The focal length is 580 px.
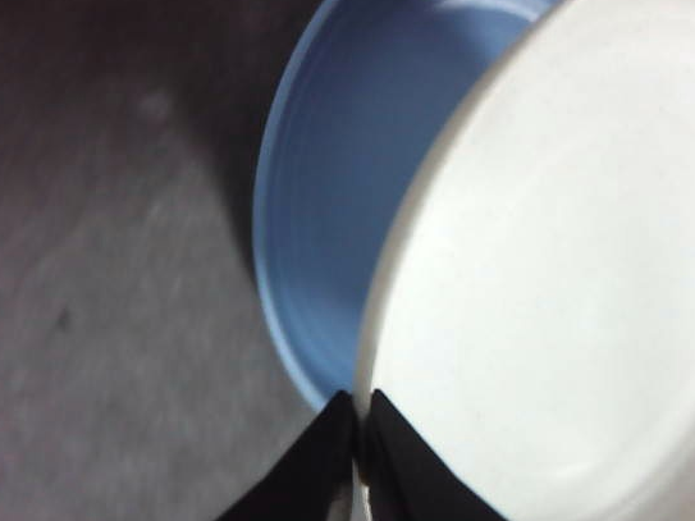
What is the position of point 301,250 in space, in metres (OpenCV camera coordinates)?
(-0.016, -0.004, 0.199)

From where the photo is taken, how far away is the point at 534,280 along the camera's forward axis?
133 millimetres

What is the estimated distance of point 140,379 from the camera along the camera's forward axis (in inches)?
7.88

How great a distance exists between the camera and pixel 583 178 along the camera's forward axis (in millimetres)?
132

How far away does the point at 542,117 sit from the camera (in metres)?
0.118

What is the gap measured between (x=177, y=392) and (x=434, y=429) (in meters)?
0.114

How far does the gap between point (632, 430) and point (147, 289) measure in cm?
16.3

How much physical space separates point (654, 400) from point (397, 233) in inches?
5.41

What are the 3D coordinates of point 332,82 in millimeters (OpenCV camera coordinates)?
(-5, -57, 189)

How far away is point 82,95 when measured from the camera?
17.1 centimetres

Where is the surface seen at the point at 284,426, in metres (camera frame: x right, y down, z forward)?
(-0.025, 0.066, 0.231)

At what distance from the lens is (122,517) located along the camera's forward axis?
21.0 cm

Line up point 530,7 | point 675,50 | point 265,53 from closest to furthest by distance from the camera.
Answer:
point 675,50
point 265,53
point 530,7

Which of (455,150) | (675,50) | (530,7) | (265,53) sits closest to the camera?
(455,150)

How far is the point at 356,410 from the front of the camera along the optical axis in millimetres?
109

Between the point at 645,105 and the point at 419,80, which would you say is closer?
the point at 645,105

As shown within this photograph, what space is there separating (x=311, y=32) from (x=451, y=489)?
0.441 ft

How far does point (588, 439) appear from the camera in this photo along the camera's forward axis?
0.167 m

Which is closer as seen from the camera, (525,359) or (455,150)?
(455,150)

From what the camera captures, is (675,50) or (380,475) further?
(675,50)

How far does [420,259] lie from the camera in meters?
0.112

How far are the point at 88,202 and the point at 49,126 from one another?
0.024 metres

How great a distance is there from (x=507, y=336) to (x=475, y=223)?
0.031 metres
